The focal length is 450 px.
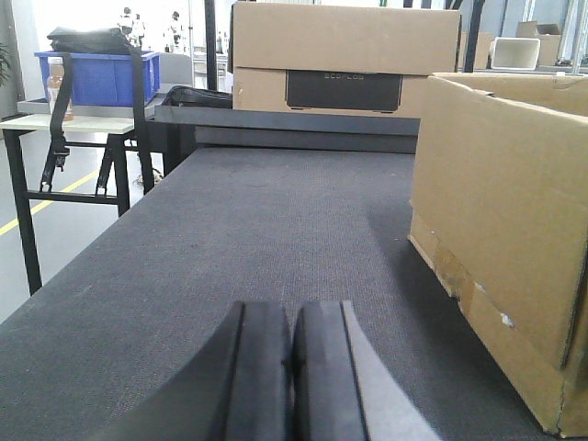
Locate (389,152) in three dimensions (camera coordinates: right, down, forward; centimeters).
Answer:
(22.8, -10.3, 98.5)

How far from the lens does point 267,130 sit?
1.00 m

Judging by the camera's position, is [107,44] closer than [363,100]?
No

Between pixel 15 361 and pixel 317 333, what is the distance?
330 millimetres

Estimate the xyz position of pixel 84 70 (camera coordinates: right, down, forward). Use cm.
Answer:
(-63.2, -41.2, 146.0)

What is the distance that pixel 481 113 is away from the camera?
0.36 metres

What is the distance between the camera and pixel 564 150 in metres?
0.26

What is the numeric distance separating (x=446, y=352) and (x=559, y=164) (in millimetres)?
171

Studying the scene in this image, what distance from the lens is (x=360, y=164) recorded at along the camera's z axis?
88.3 centimetres

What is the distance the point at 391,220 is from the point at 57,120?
113.7 centimetres

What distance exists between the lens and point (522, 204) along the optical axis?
302 mm

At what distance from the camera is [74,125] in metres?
1.39

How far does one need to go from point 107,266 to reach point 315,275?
0.21 metres

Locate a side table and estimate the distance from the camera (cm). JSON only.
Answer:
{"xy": [67, 126], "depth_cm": 137.1}

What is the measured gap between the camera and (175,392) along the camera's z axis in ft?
0.24

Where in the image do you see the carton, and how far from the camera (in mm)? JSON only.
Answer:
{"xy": [506, 229], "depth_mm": 322}

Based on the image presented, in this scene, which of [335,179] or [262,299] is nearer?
[262,299]

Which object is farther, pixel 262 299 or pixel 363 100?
pixel 363 100

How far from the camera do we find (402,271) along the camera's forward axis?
479 millimetres
